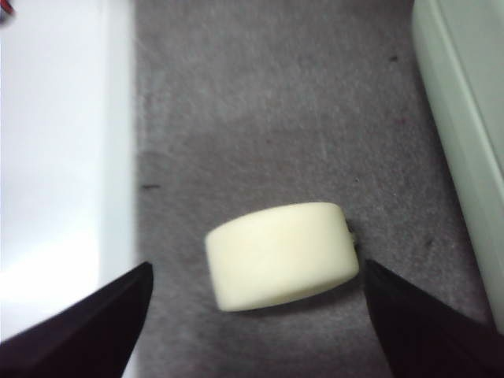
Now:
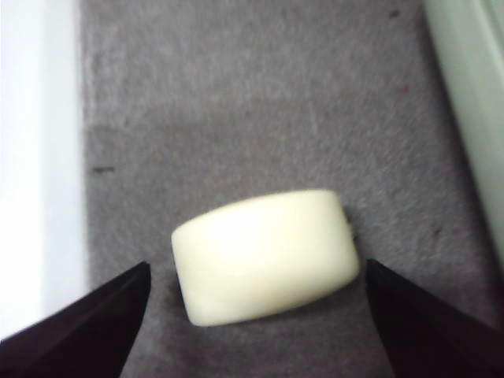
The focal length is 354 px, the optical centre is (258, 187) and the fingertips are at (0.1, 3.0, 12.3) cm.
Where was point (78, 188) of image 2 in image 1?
[129, 201]
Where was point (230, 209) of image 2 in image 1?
[248, 217]
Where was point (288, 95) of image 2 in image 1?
[302, 127]
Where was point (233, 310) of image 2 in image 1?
[251, 298]
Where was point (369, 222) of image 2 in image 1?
[370, 233]
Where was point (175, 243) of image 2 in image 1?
[206, 247]
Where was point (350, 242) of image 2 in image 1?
[351, 247]
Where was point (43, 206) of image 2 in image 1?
[102, 215]
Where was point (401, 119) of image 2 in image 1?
[398, 146]
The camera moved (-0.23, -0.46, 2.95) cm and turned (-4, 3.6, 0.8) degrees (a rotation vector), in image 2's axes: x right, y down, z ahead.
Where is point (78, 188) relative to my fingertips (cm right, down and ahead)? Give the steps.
Match in image 1: (129, 201)
Lens distortion: small
Corrected for the turn = (129, 201) rotated by (4, -3.6, -0.8) degrees = (103, 178)
Disparity in x = 103 − 78 = 25 px
Pixels from centre = 103 − 258 = -155 px
Depth = (focal length × move right − pixels from centre × move ahead) / disparity = (354 × (-0.23) − (-155) × 2.95) / 25 = (-81.42 − (-457.25)) / 25 = 375.83 / 25 = 15.0 cm
Right of the camera = (x − centre x) × depth / focal length = (78 − 258) × 15.0 / 354 = -7.6 cm
Down from the camera = (y − centre y) × depth / focal length = (188 − 187) × 15.0 / 354 = 0.0 cm
Offset = (right, down, depth) − fingertips = (-7.6, 0.0, 15.0) − (0.1, 3.0, 12.3) = (-7.7, -3.0, 2.7) cm
Would the fingertips close on that exact spot? no
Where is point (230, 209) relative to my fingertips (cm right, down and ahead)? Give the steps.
Match in image 1: (248, 217)
Lens distortion: small
Corrected for the turn = (248, 217) rotated by (4, -3.6, -0.8) degrees = (226, 193)
Disparity in y = 193 − 209 = -16 px
Pixels from centre = 193 − 187 = 6 px
Depth = (focal length × move down − pixels from centre × move ahead) / disparity = (354 × (-0.46) − 6 × 2.95) / (-16) = (-162.84 − 17.7) / (-16) = -180.54 / (-16) = 11.3 cm
Right of the camera = (x − centre x) × depth / focal length = (230 − 258) × 11.3 / 354 = -0.9 cm
Down from the camera = (y − centre y) × depth / focal length = (209 − 187) × 11.3 / 354 = 0.7 cm
Offset = (right, down, depth) − fingertips = (-0.9, 0.7, 11.3) − (0.1, 3.0, 12.3) = (-1.0, -2.3, -1.0) cm
Would the fingertips close on that exact spot? no
